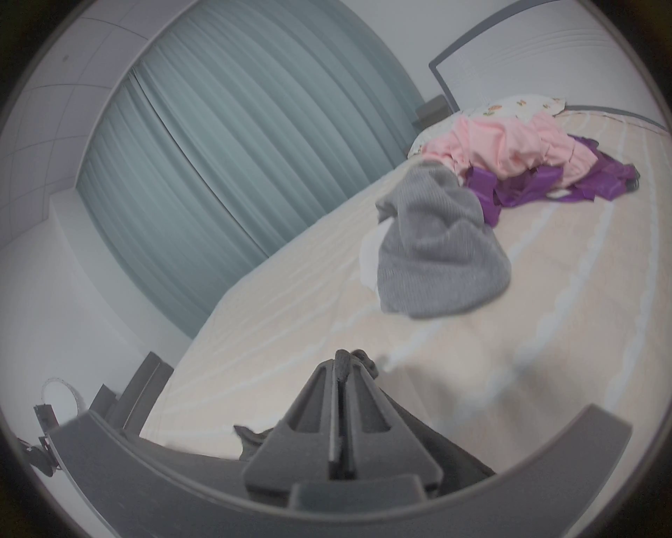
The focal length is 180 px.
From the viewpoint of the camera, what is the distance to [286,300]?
41.6 cm

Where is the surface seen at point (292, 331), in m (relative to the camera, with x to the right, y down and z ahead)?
(-0.076, 0.108, 0.297)

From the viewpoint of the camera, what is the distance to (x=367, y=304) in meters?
0.235

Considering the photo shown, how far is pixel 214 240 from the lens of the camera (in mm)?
1353

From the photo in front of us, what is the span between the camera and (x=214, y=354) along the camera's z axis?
1.425 feet

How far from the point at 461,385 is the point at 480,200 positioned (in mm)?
209

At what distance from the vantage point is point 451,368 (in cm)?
11.7

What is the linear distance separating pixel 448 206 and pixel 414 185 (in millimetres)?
40

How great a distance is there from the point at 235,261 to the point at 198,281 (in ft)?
1.771

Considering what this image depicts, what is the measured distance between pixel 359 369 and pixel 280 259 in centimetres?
82.3

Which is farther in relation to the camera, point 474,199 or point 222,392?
point 222,392

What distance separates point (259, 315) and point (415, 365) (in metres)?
0.414

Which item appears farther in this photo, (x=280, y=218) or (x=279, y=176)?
(x=280, y=218)

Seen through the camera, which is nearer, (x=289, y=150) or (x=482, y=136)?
(x=482, y=136)

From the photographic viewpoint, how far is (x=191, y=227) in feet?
4.230

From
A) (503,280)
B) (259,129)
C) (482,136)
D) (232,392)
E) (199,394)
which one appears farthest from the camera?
(259,129)

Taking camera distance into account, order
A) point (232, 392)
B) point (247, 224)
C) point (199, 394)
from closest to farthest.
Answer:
1. point (232, 392)
2. point (199, 394)
3. point (247, 224)

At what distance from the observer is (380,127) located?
3.589 feet

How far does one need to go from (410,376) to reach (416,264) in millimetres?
104

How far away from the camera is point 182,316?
1737mm

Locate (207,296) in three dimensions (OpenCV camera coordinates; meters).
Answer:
(-1.335, 0.294, 1.618)

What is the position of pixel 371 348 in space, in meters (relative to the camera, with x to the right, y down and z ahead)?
(0.037, 0.085, 0.181)

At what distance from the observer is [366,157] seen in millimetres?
1161
